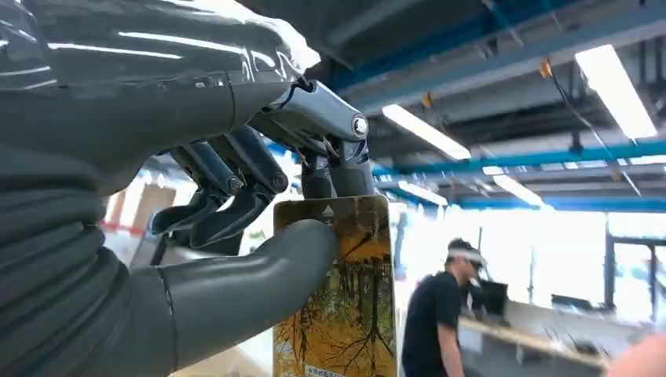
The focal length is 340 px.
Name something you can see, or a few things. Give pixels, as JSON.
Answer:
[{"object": "card", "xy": [346, 314]}]

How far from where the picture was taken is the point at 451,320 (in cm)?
163.7
